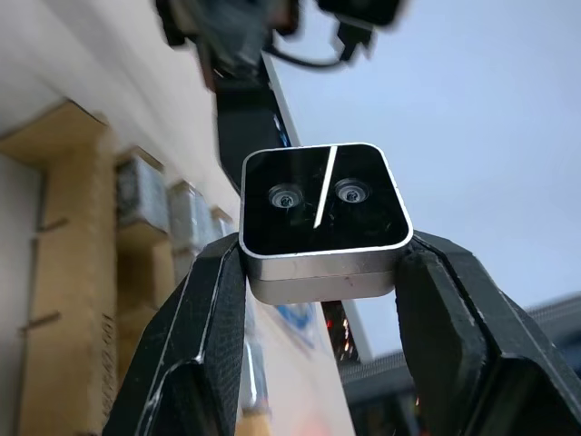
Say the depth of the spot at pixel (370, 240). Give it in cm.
Its depth is about 8.9 centimeters.

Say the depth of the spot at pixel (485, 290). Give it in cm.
Its depth is about 6.7 centimeters.

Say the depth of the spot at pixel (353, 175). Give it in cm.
Its depth is about 10.7 centimeters.

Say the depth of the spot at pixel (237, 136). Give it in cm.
Its depth is about 15.8 centimeters.

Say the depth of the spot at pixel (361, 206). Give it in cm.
Its depth is about 9.8 centimeters.

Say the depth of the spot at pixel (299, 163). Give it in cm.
Its depth is about 11.3 centimeters.

